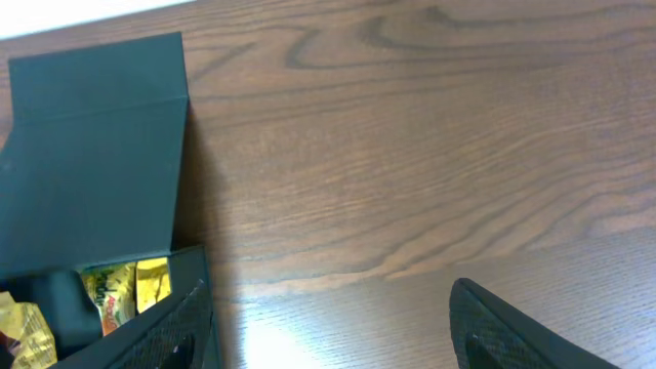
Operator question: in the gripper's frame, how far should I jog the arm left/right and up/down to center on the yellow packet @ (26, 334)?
Left by 24.1 cm, down by 15.1 cm.
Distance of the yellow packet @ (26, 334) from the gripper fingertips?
30.8 cm.
